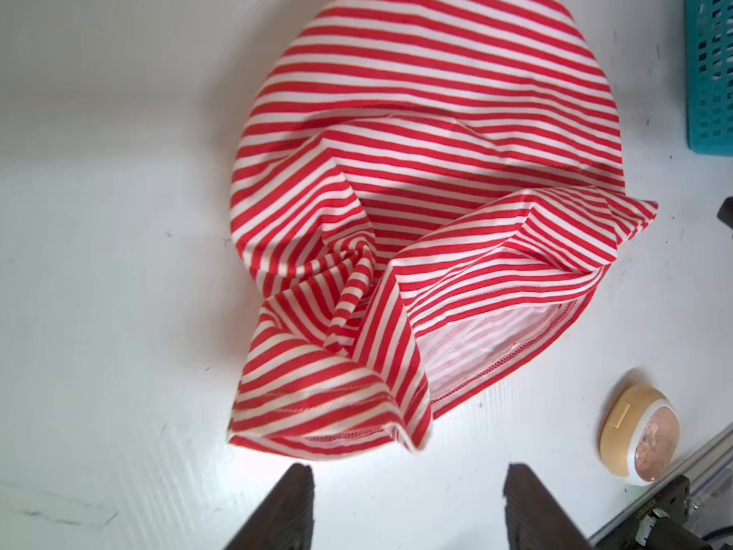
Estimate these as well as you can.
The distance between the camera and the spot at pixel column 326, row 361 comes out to 17.3 centimeters.
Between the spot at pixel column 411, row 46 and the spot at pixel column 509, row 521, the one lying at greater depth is the spot at pixel column 411, row 46.
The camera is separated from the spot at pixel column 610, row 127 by 28.2 centimeters.
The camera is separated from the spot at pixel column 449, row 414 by 28.8 centimeters.
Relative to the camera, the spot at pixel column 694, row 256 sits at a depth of 39.3 centimeters.
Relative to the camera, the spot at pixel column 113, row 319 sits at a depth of 20.8 centimeters.
